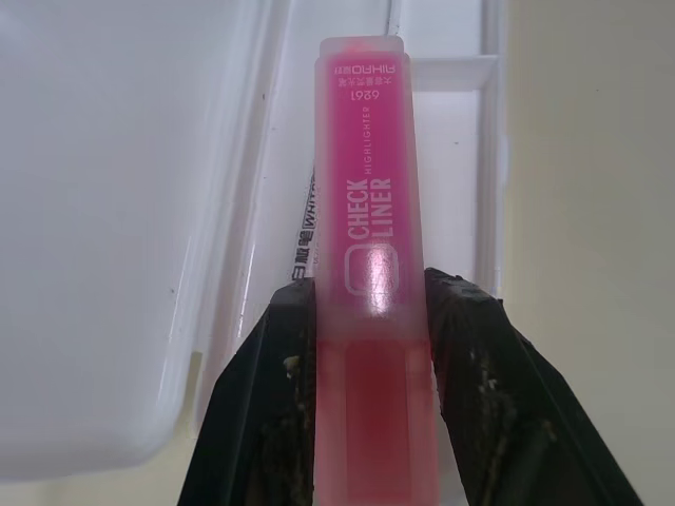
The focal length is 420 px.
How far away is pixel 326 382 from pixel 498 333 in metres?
0.04

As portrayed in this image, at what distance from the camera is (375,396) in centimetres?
9.0

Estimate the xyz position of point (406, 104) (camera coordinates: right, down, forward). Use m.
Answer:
(0.018, -0.038, 0.106)

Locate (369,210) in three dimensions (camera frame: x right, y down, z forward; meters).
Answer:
(0.007, -0.010, 0.098)

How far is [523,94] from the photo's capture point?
0.16 m

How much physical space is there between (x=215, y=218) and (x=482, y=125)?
10.6 cm

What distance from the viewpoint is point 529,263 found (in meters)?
0.14

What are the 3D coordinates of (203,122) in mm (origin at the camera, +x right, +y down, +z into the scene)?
(-53, -52, 163)

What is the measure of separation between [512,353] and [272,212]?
98mm

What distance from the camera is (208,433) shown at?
0.195ft

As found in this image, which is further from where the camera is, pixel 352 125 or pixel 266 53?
pixel 266 53

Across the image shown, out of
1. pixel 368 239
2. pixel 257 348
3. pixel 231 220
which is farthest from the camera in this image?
pixel 231 220

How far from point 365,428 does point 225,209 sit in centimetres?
8.8

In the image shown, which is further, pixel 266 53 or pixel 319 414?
pixel 266 53

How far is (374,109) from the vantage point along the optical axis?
104 millimetres

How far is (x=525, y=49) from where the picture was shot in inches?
6.54

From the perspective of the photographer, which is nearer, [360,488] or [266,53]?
[360,488]

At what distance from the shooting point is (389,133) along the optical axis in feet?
0.33

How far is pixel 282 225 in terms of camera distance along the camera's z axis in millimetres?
142

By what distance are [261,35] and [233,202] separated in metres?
0.07

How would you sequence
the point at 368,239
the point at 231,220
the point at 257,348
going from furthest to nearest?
the point at 231,220
the point at 368,239
the point at 257,348

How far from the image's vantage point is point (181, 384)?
0.14 m

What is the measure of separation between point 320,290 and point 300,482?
0.131ft
